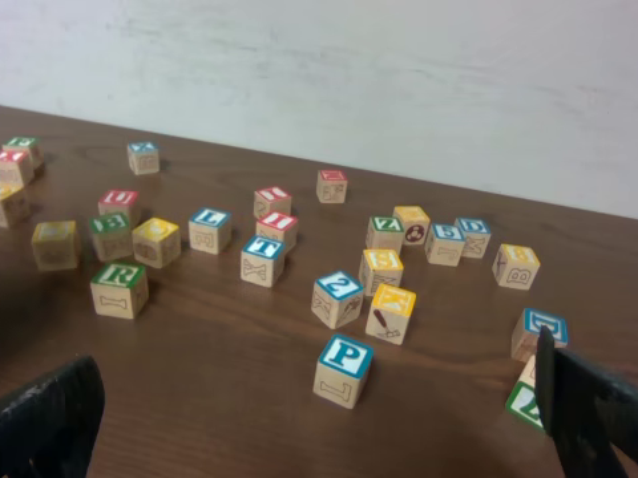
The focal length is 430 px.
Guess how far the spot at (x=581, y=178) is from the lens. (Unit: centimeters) 57.0 centimeters
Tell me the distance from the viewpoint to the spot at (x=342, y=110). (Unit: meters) 0.586 meters
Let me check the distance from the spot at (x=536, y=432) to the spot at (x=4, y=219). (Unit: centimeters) 47.9 centimeters
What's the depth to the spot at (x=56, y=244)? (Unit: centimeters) 35.3 centimeters
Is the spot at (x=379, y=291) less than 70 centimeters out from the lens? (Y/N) Y
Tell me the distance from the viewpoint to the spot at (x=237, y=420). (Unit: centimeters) 26.6 centimeters
